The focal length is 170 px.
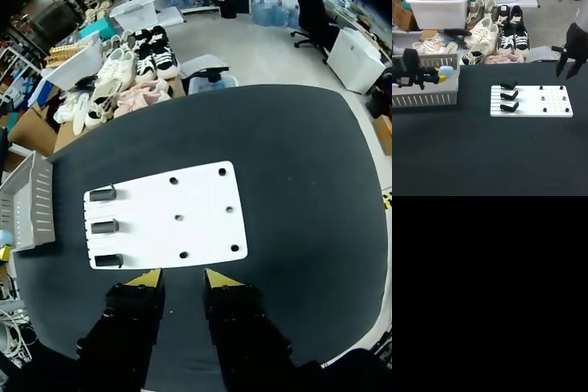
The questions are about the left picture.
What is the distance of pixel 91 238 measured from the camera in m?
0.290

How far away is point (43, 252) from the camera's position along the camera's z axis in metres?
0.315

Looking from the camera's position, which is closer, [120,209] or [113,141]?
[120,209]

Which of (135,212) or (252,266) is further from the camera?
(135,212)

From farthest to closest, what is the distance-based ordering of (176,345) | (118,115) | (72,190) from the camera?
1. (118,115)
2. (72,190)
3. (176,345)

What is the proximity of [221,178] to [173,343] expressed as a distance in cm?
32.7

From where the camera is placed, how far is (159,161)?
304 mm

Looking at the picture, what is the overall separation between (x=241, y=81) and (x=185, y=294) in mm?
1501

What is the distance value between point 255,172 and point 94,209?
0.307 m

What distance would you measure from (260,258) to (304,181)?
6.06 inches

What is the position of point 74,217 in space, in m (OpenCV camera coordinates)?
(-0.272, 0.046, 0.314)

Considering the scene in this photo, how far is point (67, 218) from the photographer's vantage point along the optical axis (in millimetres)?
317

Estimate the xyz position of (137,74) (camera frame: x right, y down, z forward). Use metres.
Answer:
(-0.253, -0.565, 0.611)

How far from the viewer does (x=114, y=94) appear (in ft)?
1.914

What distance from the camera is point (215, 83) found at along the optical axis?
0.951m

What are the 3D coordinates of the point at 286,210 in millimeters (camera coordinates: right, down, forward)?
(151, 23, 260)

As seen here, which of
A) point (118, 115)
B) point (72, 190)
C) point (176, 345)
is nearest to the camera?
point (176, 345)

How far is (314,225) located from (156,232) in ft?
0.897

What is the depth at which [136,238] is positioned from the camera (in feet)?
0.911

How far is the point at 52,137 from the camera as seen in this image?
102.9cm

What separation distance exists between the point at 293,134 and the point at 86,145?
452mm

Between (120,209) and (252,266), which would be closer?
(252,266)

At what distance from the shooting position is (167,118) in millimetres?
319
